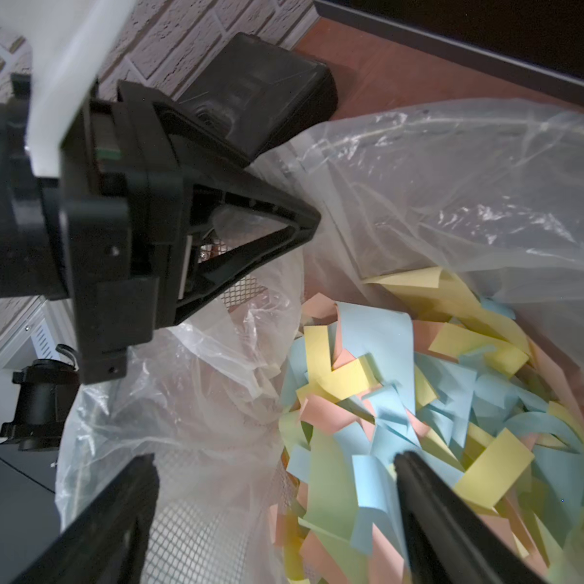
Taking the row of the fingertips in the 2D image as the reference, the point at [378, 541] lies below it.
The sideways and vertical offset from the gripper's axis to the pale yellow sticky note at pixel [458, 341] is 0.108 metres to the right and 0.028 metres down.
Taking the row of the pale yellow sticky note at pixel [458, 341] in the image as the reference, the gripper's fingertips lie below it.
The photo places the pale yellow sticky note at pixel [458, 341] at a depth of 0.197 metres.
